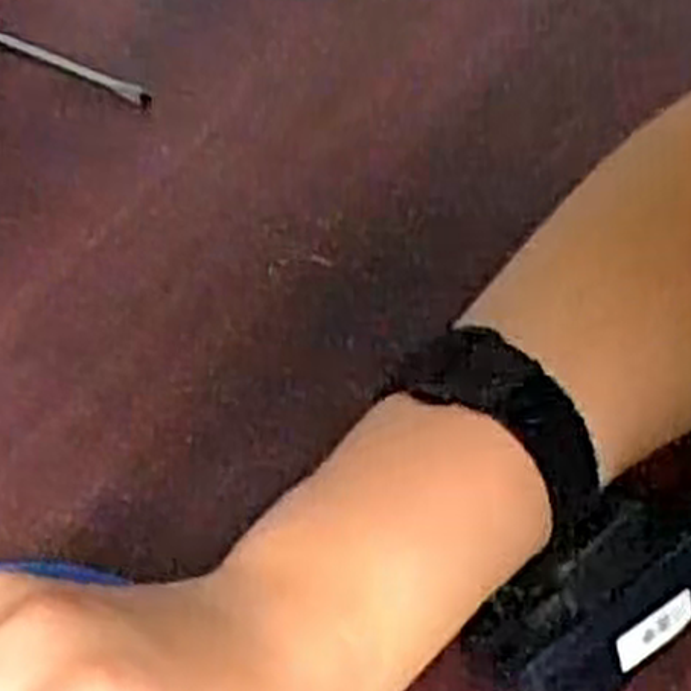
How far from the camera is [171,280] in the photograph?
45.7 cm

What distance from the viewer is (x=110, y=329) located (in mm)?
443

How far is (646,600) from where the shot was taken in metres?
0.311

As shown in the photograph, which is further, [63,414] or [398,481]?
[63,414]

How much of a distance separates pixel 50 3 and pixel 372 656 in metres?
0.435

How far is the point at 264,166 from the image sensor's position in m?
0.503

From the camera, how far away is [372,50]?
2.409 feet

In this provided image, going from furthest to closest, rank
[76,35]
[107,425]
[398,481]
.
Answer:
1. [76,35]
2. [107,425]
3. [398,481]

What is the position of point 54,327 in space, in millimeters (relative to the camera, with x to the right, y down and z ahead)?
(-109, -7, 446)

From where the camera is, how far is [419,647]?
28.1 cm

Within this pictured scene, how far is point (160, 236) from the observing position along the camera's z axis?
474 millimetres

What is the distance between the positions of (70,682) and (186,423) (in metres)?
0.202

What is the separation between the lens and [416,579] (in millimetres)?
288

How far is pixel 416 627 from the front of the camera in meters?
0.283

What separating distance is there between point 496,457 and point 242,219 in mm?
204

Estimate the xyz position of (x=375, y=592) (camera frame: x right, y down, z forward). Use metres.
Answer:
(0.007, 0.058, 0.282)

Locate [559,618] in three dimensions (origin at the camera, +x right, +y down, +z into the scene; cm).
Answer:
(5.2, 6.7, 30.3)

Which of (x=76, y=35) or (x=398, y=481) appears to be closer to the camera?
(x=398, y=481)

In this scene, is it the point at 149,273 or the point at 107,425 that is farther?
the point at 149,273

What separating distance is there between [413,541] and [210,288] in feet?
0.617

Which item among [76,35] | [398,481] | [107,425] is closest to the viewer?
[398,481]

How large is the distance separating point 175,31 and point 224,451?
0.324 m

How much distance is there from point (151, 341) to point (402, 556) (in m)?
0.178
